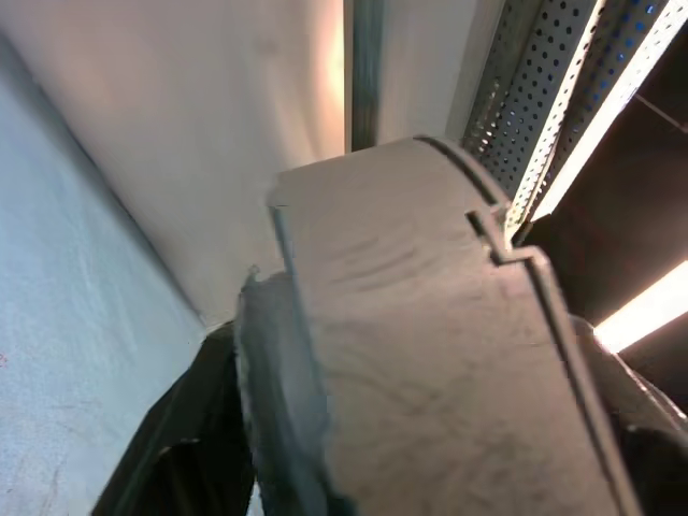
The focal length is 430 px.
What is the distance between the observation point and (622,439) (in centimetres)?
6.3

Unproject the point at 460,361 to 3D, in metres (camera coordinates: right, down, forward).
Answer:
(0.017, 0.014, 0.061)

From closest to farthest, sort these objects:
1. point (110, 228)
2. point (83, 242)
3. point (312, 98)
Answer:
point (83, 242)
point (110, 228)
point (312, 98)

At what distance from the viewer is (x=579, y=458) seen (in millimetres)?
60

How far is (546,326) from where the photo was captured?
0.064 m

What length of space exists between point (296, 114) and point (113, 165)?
26.3 centimetres

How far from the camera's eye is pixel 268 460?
65 mm

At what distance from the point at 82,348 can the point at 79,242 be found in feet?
0.429

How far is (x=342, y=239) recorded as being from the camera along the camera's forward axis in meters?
0.066

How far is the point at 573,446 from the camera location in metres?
0.060

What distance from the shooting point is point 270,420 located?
0.066m

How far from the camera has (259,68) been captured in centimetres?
54.9

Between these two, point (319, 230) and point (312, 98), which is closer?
point (319, 230)

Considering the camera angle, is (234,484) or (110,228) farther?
(110,228)

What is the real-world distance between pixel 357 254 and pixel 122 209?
0.620 meters

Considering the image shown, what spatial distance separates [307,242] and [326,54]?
598 millimetres

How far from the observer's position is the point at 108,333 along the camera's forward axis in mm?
353

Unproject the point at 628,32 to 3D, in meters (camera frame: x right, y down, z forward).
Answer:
(0.370, -0.298, 0.540)

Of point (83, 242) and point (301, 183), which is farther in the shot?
point (83, 242)

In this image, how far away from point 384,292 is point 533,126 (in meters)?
0.719

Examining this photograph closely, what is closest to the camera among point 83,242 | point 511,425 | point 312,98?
point 511,425

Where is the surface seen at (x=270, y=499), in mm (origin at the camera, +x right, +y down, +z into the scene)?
(-11, 37, 65)

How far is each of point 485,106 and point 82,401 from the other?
71.0 centimetres
